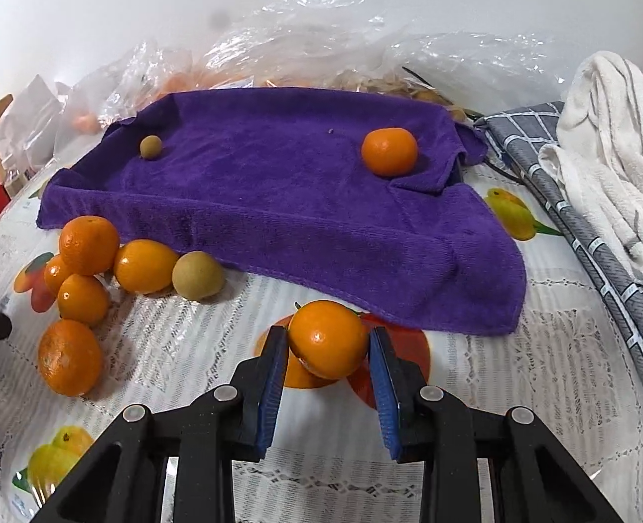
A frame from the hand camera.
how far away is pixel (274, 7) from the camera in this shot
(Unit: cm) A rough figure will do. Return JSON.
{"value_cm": 30}
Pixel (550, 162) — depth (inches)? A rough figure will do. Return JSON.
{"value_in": 8}
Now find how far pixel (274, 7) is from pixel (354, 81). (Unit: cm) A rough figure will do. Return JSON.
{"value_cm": 17}
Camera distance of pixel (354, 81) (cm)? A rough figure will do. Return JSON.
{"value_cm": 29}
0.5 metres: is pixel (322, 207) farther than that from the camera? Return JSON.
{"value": false}
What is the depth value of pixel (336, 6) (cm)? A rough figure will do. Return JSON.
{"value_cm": 27}
